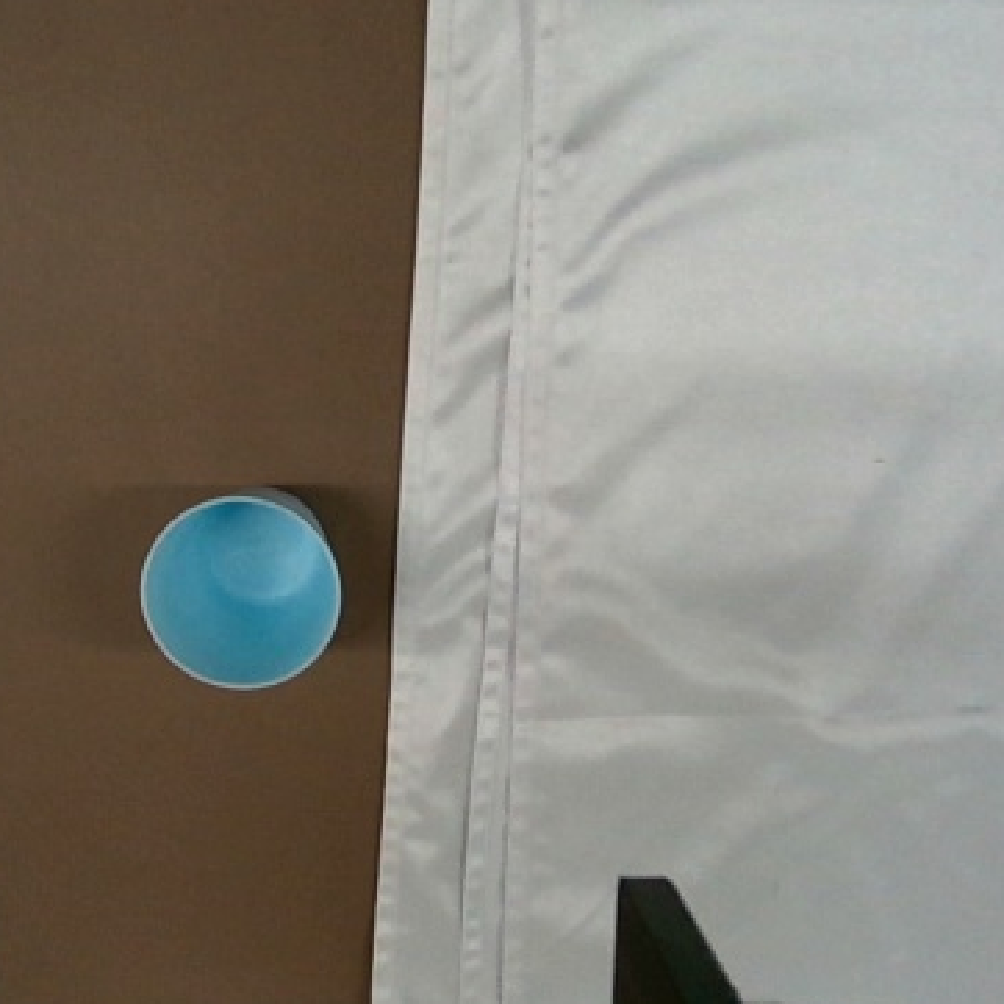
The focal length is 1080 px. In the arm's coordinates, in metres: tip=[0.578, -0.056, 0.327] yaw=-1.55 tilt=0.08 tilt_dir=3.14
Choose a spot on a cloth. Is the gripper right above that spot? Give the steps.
Cloth: pixel (822, 592)
Where the gripper would land: (351, 534)
Gap right in the image ≈ 0.216 m
Gap up in the image ≈ -0.031 m
Image right, in the arm's axes = (cos(yaw), sin(yaw)) = (cos(-1.55), sin(-1.55)) = (0.021, -1.000)
Image up, in the arm's axes = (-sin(yaw), cos(yaw)) = (1.000, 0.021)
Move = gap right * image right + gap up * image up = 0.216 * (0.021, -1.000) + (-0.031) * (1.000, 0.021) = (-0.026, -0.217) m
New position = tip + move = (0.578, -0.056) + (-0.026, -0.217) = (0.552, -0.273) m
Distance to move = sqrt((-0.026)^2 + (-0.217)^2) = 0.219 m
Lined up (within 0.02 m)? 0.219 >= 0.02, so no
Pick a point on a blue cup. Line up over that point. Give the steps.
Blue cup: pixel (242, 569)
Where the gripper would land: (351, 534)
Gap right in the image ≈ -0.050 m
Gap up in the image ≈ -0.015 m
Image right, in the arm's axes = (cos(yaw), sin(yaw)) = (cos(-1.55), sin(-1.55)) = (0.021, -1.000)
Image up, in the arm's axes = (-sin(yaw), cos(yaw)) = (1.000, 0.021)
Move = gap right * image right + gap up * image up = -0.050 * (0.021, -1.000) + (-0.015) * (1.000, 0.021) = (-0.016, 0.050) m
New position = tip + move = (0.578, -0.056) + (-0.016, 0.050) = (0.562, -0.006) m
Distance to move = sqrt((-0.016)^2 + 0.050^2) = 0.052 m
Lined up before the move (within 0.02 m)? 0.052 >= 0.02, so no
